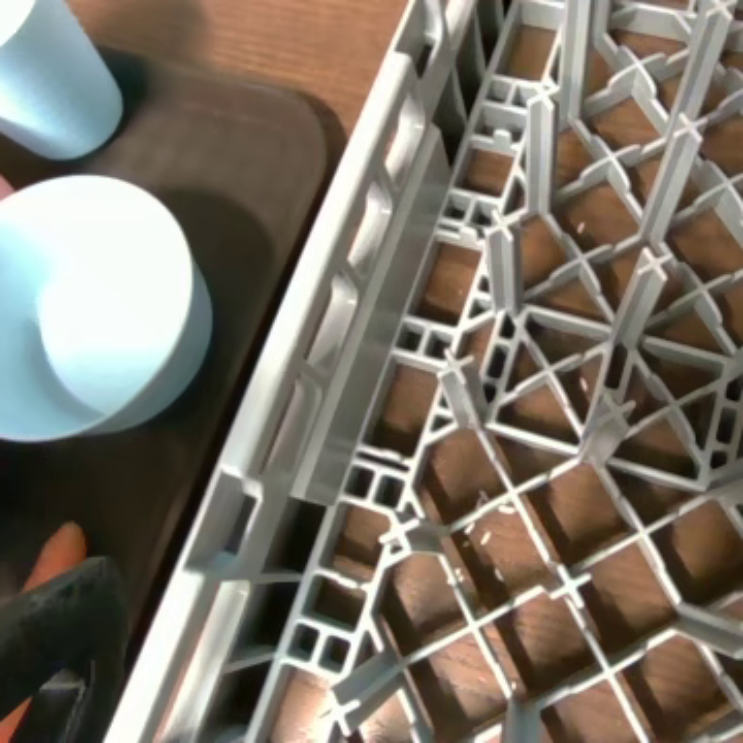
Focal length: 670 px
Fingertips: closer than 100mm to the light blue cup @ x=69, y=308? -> no
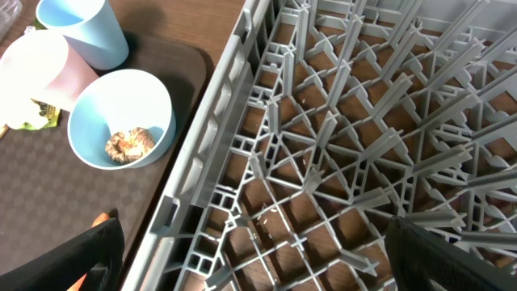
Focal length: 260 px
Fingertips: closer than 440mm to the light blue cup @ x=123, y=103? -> yes
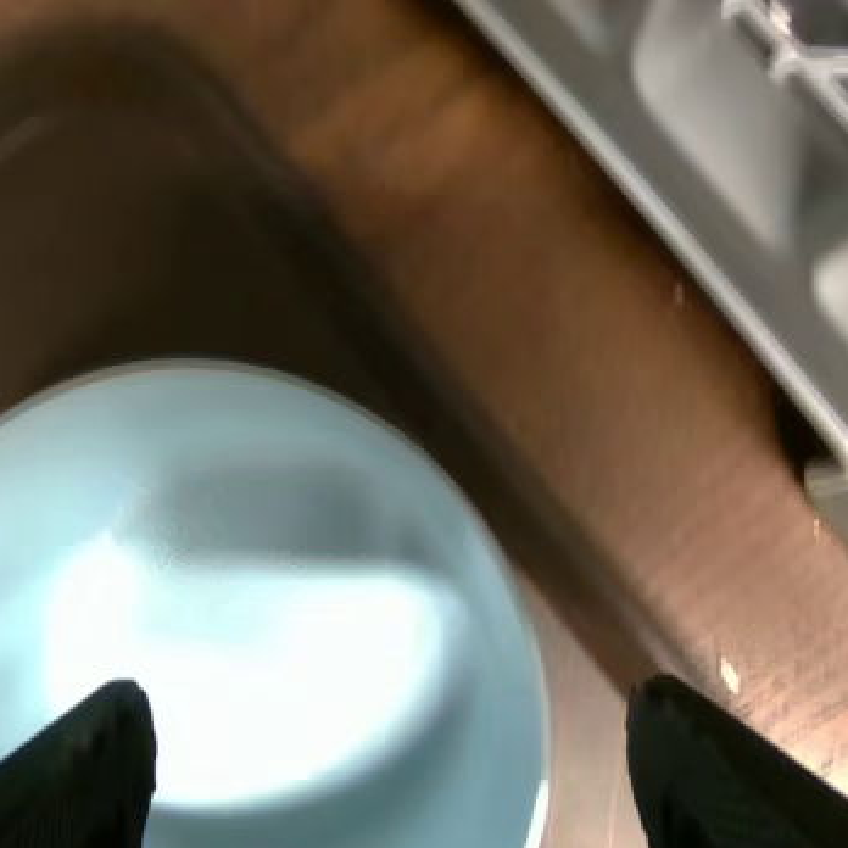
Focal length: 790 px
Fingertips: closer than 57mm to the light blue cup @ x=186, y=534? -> no
